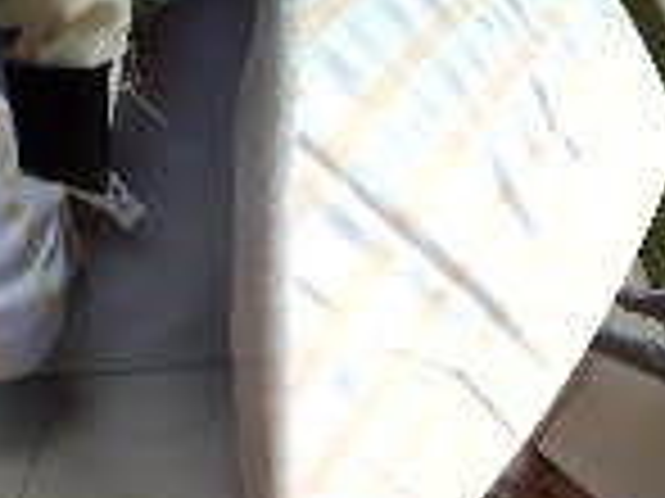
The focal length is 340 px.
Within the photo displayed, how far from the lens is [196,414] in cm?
15.0

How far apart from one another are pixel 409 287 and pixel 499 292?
3.59 inches

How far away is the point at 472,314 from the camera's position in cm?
26.5

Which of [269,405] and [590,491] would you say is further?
[590,491]

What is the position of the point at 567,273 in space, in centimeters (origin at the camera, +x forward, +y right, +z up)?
(29.1, 23.5, -1.8)

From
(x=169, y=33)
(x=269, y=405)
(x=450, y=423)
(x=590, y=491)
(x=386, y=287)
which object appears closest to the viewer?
(x=269, y=405)

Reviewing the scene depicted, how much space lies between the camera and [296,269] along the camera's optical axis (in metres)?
0.222

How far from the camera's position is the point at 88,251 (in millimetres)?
177

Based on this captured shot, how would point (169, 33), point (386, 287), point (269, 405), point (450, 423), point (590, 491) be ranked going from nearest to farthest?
point (269, 405) < point (169, 33) < point (386, 287) < point (450, 423) < point (590, 491)

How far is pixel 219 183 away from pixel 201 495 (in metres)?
0.156

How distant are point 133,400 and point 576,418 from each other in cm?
197.0

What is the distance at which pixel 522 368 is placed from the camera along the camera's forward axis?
29.3cm

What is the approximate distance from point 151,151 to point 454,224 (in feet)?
0.683

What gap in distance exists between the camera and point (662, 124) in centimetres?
31.2

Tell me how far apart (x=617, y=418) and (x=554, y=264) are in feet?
5.409

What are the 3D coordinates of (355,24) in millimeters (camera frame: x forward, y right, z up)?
(208, 11, 151)

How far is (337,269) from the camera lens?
22.9 centimetres

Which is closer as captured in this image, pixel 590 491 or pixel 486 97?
pixel 486 97

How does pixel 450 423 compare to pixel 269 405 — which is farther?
pixel 450 423

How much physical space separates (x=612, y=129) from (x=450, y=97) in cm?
21.9

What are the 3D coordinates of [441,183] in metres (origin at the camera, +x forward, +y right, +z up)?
(0.240, 0.078, 0.049)

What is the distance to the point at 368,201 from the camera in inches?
8.98

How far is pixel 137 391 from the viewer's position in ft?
0.551
